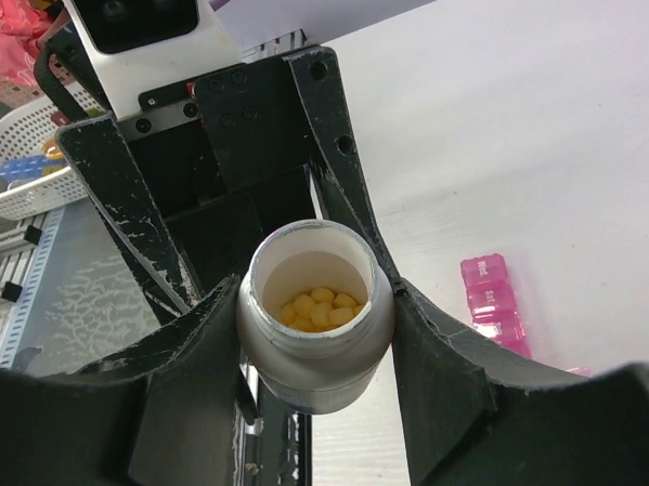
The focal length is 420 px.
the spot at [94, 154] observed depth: 5.8 inches
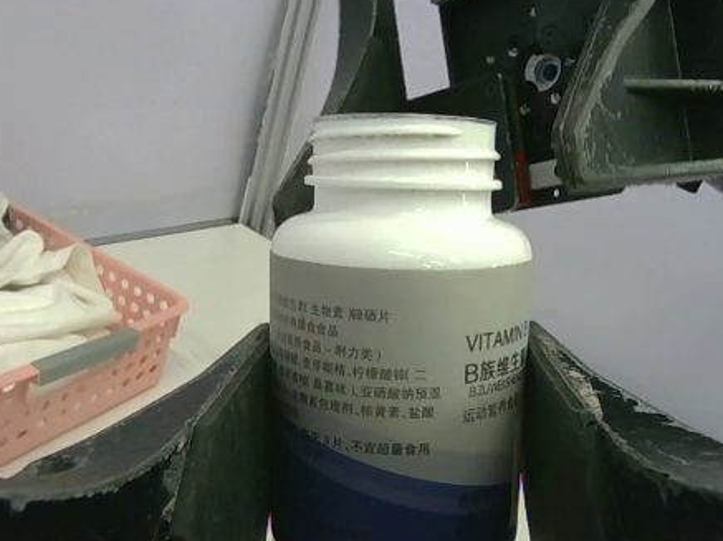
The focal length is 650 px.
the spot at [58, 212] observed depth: 29.8 inches
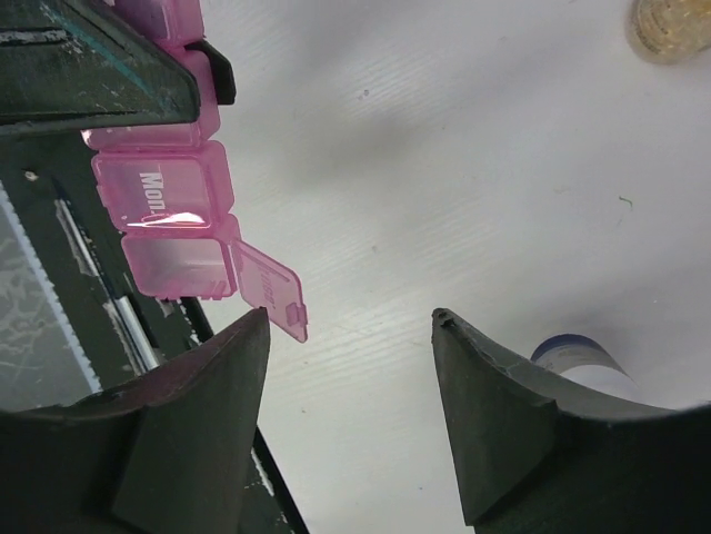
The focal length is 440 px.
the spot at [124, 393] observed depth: 3.1 inches
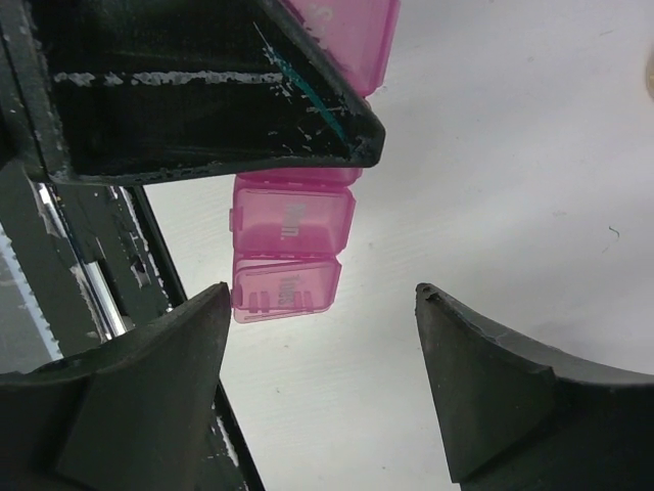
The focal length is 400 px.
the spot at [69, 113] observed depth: 3.1 inches
